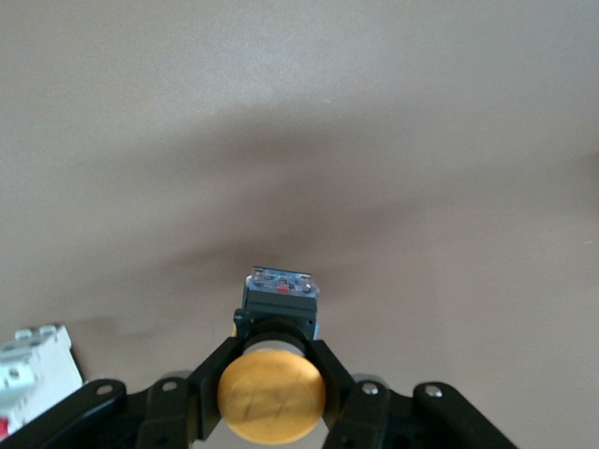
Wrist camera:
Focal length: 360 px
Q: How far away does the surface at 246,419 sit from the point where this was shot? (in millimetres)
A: 117 millimetres
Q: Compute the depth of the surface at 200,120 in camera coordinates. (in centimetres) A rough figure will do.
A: 23 centimetres
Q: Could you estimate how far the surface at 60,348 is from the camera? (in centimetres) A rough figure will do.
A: 26 centimetres
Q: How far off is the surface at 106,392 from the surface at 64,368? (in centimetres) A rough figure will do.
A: 21 centimetres
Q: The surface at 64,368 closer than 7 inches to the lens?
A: no
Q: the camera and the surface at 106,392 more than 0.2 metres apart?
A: no
